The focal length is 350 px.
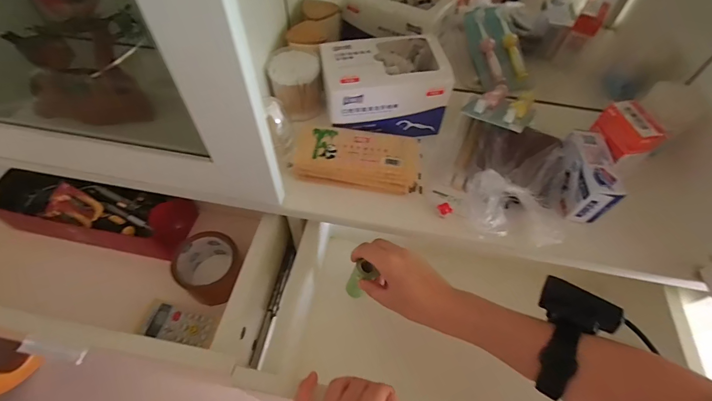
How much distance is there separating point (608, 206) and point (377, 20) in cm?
41.6

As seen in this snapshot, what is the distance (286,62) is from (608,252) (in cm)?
61.2

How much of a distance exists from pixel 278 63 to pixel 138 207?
0.335m

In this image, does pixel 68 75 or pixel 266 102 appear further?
pixel 68 75

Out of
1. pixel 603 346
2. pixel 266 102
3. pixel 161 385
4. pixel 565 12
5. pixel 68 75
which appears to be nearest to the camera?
pixel 603 346

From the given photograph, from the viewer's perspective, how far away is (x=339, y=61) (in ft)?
1.472

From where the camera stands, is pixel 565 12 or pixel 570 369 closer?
pixel 570 369

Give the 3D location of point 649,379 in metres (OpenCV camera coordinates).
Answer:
(0.240, 0.146, 0.288)

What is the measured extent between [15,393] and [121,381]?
305 millimetres

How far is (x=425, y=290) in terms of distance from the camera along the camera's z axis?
372mm

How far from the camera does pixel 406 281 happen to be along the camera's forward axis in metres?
0.377

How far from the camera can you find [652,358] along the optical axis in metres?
0.297

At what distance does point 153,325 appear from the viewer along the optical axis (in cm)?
47.5

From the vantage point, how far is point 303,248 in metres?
0.465

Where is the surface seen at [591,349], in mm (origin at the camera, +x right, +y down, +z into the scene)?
(209, 132, 314)

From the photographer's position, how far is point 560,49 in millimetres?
617

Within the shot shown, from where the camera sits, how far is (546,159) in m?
0.440

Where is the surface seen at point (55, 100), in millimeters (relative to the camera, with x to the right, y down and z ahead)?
(-423, -140, 495)

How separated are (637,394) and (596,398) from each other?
31 mm

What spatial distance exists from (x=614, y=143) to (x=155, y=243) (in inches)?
25.17

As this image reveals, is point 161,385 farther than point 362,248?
Yes

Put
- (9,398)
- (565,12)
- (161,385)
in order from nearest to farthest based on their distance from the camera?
1. (565,12)
2. (9,398)
3. (161,385)

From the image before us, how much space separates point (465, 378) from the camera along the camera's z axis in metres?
0.467
